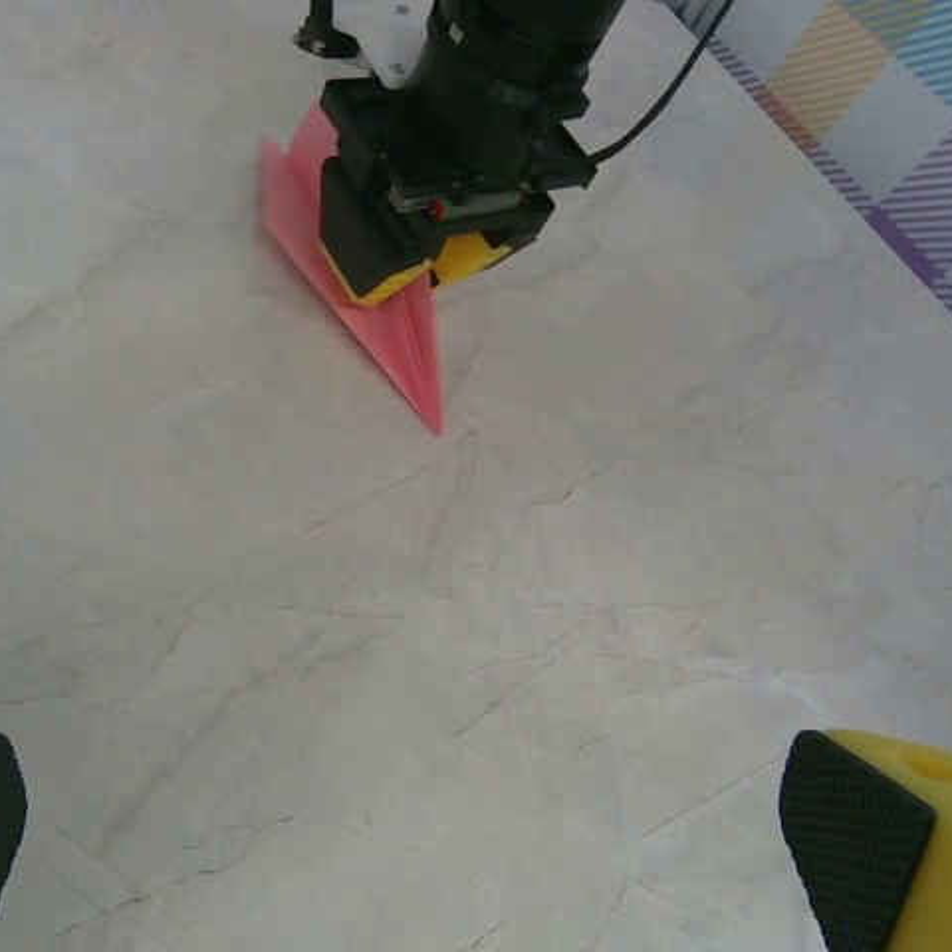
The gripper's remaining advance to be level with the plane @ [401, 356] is 297 millimetres.
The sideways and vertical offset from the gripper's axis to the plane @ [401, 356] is 4 millimetres to the right and 40 millimetres down.
